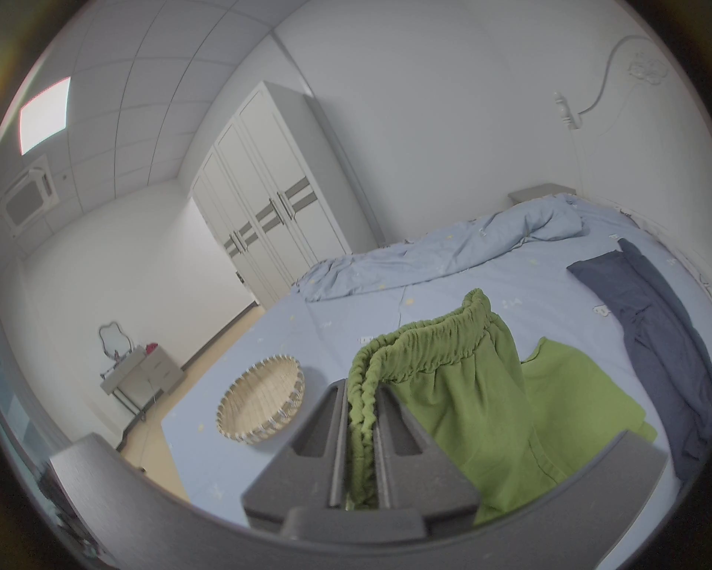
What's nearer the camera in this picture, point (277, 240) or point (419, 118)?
point (419, 118)
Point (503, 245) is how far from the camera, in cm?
57.3 cm
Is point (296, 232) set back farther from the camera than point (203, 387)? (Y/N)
Y
